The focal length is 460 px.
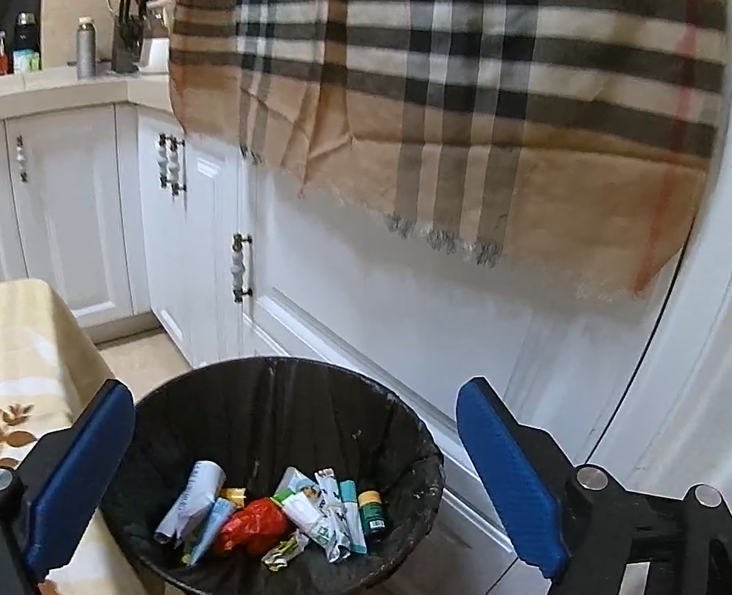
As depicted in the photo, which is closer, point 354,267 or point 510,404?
point 510,404

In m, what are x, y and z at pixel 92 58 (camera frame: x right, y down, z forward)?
(-0.893, -0.798, 1.168)

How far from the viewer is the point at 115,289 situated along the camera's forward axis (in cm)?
118.2

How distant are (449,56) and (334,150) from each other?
0.148 metres

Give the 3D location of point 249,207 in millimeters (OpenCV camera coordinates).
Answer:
(-175, -135, 665)

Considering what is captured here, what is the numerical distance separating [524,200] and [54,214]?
1.124 metres

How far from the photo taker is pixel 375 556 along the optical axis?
13.92 inches

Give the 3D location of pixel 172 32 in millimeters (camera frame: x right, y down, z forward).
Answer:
(-239, -341, 476)

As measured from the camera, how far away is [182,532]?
0.344 m

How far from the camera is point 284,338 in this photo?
68.1 centimetres

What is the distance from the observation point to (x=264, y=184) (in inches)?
24.47

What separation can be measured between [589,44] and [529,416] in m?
0.306

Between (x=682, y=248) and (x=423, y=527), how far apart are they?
0.264 metres

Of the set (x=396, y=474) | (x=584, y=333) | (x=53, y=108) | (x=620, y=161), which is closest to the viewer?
(x=620, y=161)

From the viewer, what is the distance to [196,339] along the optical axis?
3.343 ft

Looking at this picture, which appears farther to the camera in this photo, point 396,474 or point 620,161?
point 396,474

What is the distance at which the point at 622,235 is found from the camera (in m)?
0.264

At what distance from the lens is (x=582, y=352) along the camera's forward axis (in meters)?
0.337

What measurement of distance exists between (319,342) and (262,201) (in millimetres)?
217

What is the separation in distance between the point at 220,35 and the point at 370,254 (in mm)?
355

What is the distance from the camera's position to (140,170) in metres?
1.062

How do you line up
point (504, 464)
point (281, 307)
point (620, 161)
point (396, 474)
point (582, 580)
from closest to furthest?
1. point (582, 580)
2. point (504, 464)
3. point (620, 161)
4. point (396, 474)
5. point (281, 307)

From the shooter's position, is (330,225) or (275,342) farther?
(275,342)
